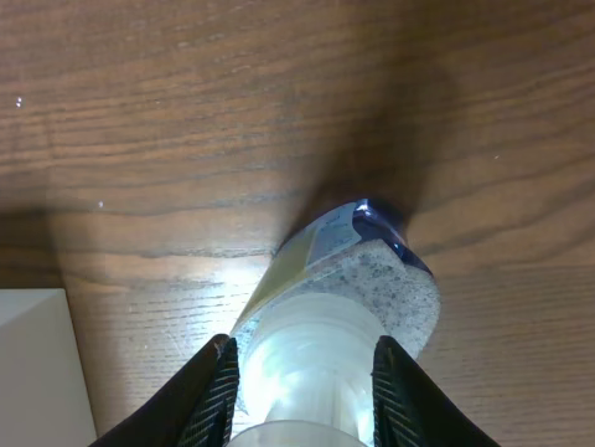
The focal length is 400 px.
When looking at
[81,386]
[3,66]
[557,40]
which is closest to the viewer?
[557,40]

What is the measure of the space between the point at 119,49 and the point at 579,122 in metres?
0.237

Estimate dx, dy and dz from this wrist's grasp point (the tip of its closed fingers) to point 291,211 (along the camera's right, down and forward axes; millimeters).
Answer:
(-3, -41, 128)

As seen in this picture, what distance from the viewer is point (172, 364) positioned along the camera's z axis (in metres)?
0.257

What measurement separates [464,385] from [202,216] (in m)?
0.182

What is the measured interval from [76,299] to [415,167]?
0.221 m

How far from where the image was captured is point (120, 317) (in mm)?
254

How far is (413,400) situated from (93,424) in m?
0.288

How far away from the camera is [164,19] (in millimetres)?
206

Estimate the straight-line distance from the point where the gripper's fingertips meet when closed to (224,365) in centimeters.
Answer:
2.0

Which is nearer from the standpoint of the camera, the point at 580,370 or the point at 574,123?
the point at 574,123

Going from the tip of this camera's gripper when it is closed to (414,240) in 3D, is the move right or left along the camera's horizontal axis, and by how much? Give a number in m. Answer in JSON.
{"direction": "right", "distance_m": 0.063}

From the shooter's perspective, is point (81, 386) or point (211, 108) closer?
point (211, 108)

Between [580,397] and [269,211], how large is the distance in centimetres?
20.8

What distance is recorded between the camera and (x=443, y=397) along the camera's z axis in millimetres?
64

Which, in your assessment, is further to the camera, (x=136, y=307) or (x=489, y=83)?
(x=136, y=307)

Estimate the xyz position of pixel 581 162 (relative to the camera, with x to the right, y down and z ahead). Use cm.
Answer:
(14.2, -3.1, 19.8)

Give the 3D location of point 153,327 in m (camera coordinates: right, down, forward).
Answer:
(-0.090, 0.065, 0.252)

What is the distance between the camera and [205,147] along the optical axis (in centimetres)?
22.0

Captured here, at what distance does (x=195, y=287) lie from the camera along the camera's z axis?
242 mm

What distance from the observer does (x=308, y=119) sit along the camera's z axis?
0.209 meters

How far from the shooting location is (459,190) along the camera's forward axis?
0.209m

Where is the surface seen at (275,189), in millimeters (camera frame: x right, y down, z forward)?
(-12, -19, 221)

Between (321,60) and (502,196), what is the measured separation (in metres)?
0.116

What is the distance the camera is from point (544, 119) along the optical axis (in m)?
0.195

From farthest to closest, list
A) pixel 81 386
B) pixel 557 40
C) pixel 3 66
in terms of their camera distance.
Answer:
1. pixel 81 386
2. pixel 3 66
3. pixel 557 40

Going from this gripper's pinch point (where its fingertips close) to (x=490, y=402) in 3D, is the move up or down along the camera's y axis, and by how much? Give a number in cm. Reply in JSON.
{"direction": "down", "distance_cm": 7.2}
